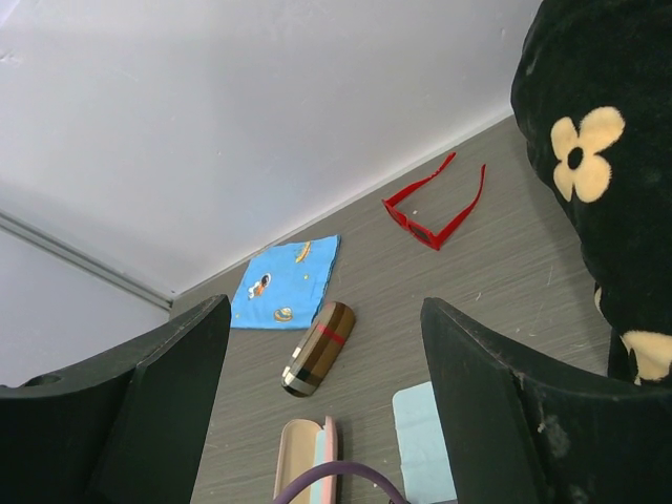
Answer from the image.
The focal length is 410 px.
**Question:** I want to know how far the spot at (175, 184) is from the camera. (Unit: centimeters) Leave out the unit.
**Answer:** 83.1

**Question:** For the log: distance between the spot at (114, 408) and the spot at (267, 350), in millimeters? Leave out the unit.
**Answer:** 713

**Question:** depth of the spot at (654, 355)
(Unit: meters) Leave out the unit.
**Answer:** 0.292

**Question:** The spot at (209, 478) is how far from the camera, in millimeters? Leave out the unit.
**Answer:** 690

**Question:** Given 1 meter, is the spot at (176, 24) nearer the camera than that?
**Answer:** yes

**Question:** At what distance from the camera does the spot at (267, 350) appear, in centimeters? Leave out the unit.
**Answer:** 76.6

